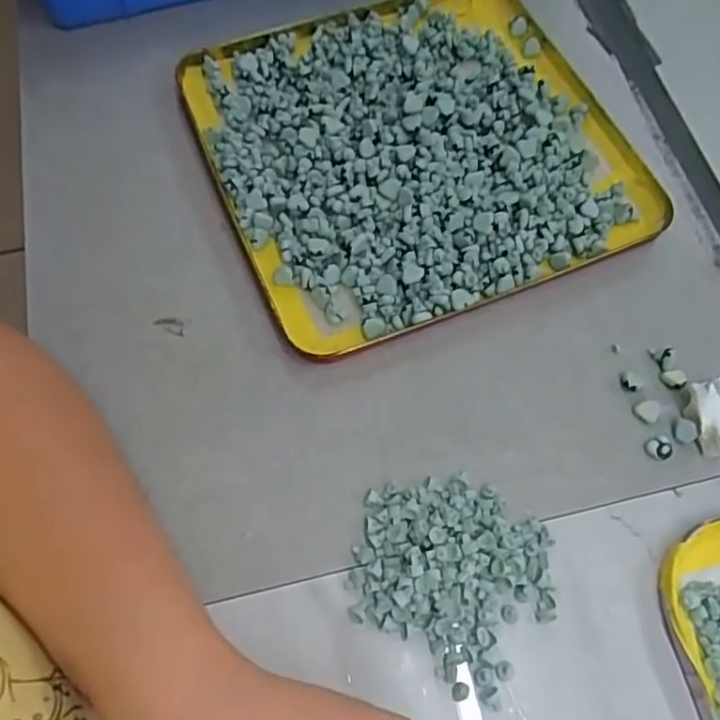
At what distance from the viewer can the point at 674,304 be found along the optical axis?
372 millimetres

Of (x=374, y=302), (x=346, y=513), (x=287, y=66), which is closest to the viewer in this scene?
(x=346, y=513)

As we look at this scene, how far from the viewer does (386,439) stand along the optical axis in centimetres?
33.7

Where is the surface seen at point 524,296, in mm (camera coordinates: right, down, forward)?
(93, -36, 376)

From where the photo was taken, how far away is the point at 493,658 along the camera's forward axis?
0.292 metres

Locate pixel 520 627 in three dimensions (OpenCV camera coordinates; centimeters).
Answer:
(7.3, 12.2, 30.0)

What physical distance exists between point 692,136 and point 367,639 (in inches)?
14.41

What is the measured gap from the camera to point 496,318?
37.5 centimetres

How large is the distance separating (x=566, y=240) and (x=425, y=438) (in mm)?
142

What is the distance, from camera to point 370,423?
34.1 centimetres

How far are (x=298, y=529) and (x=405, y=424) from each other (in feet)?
0.246

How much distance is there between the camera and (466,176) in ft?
1.267

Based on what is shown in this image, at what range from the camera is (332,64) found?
45.1 centimetres

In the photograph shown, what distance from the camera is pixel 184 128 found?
43.9 cm

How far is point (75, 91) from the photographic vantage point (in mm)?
473

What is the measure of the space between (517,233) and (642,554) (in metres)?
0.180

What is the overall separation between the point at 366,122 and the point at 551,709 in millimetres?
335

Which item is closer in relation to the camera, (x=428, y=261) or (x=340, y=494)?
(x=340, y=494)

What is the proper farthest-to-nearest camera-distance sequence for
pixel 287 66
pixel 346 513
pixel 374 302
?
pixel 287 66, pixel 374 302, pixel 346 513

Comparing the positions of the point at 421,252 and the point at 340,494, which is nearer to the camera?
the point at 340,494

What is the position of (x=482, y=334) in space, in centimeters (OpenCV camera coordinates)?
(6.9, -1.4, 37.1)

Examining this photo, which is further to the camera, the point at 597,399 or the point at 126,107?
the point at 126,107

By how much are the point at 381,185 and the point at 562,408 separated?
0.540 feet
